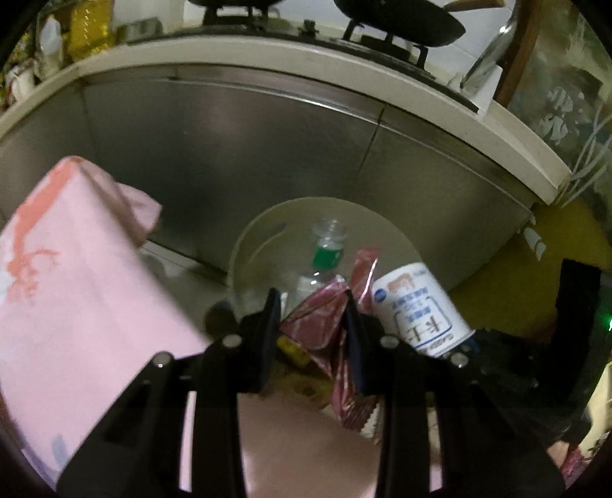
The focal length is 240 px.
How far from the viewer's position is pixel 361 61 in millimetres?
244

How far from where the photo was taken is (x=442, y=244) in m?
0.45

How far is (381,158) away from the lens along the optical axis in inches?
13.60

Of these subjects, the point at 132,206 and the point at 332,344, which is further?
the point at 132,206

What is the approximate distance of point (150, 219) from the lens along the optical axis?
1.108 feet

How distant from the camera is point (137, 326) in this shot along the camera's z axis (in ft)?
0.40

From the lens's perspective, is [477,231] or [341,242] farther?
[477,231]

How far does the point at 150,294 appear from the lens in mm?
137

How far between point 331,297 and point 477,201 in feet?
1.27

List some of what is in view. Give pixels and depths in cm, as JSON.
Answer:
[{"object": "crumpled red foil wrapper", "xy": [329, 326], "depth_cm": 10.6}]

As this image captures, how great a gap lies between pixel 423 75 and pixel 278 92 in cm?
25.7

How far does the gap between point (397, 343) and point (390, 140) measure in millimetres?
323

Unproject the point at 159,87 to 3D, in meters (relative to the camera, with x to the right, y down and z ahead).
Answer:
(-0.287, -0.297, 0.307)

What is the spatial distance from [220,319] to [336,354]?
12.59 inches

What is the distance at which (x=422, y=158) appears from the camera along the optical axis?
32.4cm

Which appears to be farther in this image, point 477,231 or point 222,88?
point 477,231

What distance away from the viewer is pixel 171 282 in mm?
790

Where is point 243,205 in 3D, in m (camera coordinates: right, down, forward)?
(-0.148, -0.083, 0.503)
